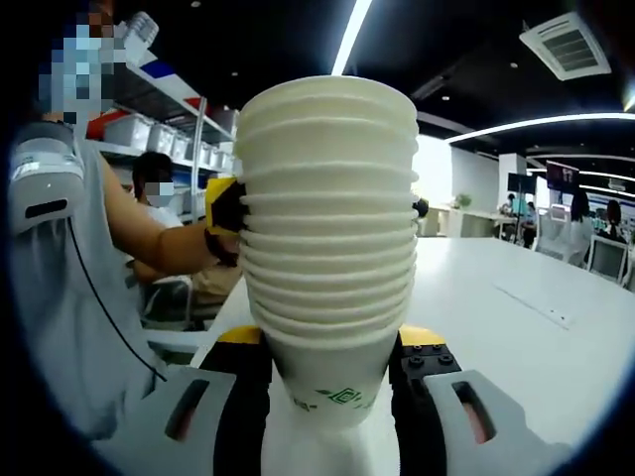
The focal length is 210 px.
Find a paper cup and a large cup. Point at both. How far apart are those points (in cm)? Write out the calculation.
Paper cup: at (276, 262), depth ≈ 6.2 cm
Large cup: at (331, 376), depth ≈ 6.7 cm
Difference in the image plane ≈ 4.9 cm
Depth difference = 6.7 - 6.2 = 0.5 cm
Straight-line distance = √(difference in the image plane² + depth difference²) = √(4.9² + 0.5²) = 4.9 cm
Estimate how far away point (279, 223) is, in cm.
6.1
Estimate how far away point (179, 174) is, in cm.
191.0
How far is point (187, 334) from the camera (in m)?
0.340
